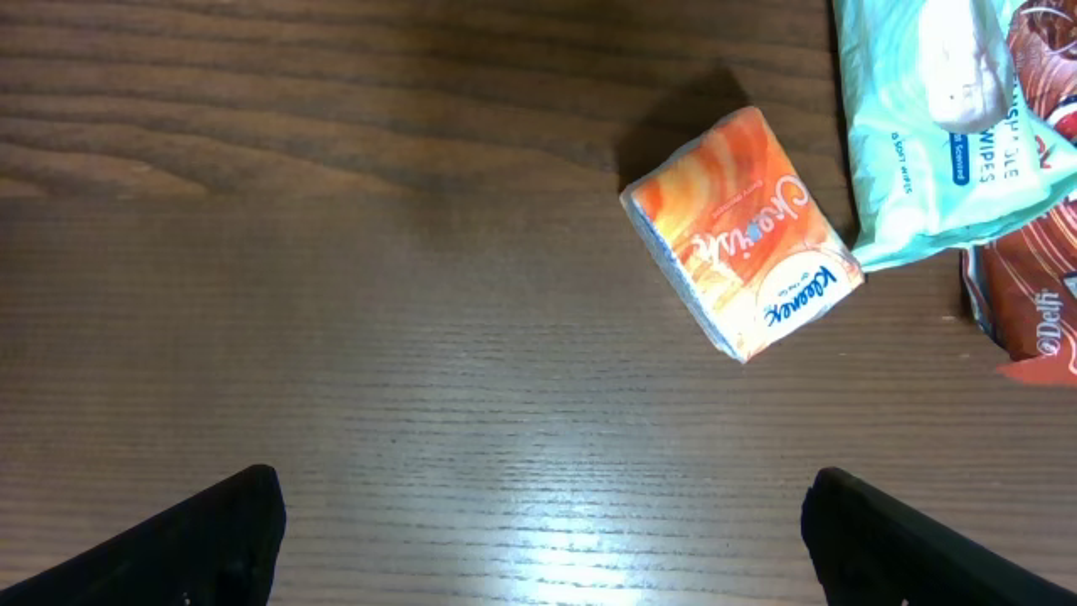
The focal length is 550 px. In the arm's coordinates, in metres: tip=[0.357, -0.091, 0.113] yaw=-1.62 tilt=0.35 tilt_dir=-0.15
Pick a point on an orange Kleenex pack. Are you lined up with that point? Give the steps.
Orange Kleenex pack: at (758, 263)
Spot straight below the gripper: (528, 357)
Error right in the image ≈ 0.075 m
Error up in the image ≈ 0.040 m
Image right, in the arm's axes = (cos(yaw), sin(yaw)) = (cos(-1.62), sin(-1.62)) = (-0.049, -0.999)
Image up, in the arm's axes = (-sin(yaw), cos(yaw)) = (0.999, -0.049)
Move = error right · image right + error up · image up = 0.075 · (-0.049, -0.999) + 0.040 · (0.999, -0.049) = (0.036, -0.077) m
New position = tip + move = (0.357, -0.091) + (0.036, -0.077) = (0.393, -0.168) m
Length of the move = √(0.036² + (-0.077)²) = 0.085 m
Lined up (within 0.02 m)? 0.085 ≥ 0.02, so no
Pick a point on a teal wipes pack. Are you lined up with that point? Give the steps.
Teal wipes pack: at (951, 187)
Spot straight below the gripper: (528, 357)
Error right in the image ≈ 0.139 m
Error up in the image ≈ 0.066 m
Image right, in the arm's axes = (cos(yaw), sin(yaw)) = (cos(-1.62), sin(-1.62)) = (-0.049, -0.999)
Image up, in the arm's axes = (-sin(yaw), cos(yaw)) = (0.999, -0.049)
Move = error right · image right + error up · image up = 0.139 · (-0.049, -0.999) + 0.066 · (0.999, -0.049) = (0.059, -0.142) m
New position = tip + move = (0.357, -0.091) + (0.059, -0.142) = (0.416, -0.233) m
Length of the move = √(0.059² + (-0.142)²) = 0.154 m
Lined up (within 0.02 m)? 0.154 ≥ 0.02, so no
